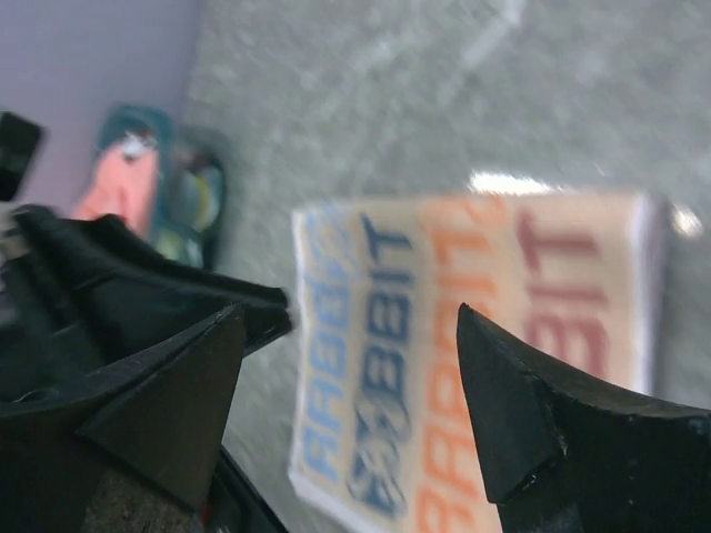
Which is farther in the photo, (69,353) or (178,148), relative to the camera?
(178,148)

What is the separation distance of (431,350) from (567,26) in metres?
0.205

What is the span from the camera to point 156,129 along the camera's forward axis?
44.0 centimetres

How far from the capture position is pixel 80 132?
57.0 centimetres

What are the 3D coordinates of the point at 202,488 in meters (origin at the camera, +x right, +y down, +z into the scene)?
(-0.042, 0.058, 0.112)

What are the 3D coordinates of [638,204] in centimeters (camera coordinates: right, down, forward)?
(13.3, -2.9, 21.0)

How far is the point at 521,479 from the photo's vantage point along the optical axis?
87 millimetres

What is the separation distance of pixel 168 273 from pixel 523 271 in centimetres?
18.8

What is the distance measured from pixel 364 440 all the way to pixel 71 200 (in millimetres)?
523

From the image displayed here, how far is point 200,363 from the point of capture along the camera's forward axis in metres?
0.110

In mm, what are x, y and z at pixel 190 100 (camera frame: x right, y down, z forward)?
(-234, -221, 584)

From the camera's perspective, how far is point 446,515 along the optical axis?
27.4 cm

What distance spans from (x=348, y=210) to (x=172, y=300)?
0.187 meters

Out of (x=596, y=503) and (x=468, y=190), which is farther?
(x=468, y=190)

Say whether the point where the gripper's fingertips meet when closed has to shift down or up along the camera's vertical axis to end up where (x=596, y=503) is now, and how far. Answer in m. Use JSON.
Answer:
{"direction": "down", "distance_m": 0.016}

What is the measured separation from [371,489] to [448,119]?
0.887ft

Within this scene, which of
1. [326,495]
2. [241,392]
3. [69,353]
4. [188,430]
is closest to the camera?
[188,430]

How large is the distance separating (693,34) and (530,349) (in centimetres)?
19.3

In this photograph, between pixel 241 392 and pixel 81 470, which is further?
pixel 241 392

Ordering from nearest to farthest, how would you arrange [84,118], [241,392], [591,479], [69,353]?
[591,479] → [69,353] → [241,392] → [84,118]

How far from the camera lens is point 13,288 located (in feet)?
0.578

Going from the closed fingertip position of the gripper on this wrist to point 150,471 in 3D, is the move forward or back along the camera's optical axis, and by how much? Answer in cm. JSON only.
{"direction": "back", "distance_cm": 6.4}

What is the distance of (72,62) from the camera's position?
541 mm

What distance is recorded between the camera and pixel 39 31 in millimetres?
513

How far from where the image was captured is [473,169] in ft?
0.903

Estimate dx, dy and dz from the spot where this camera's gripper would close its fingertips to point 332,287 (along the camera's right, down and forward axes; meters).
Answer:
(-0.021, 0.000, 0.214)

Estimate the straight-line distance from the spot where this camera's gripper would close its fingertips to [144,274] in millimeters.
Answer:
103
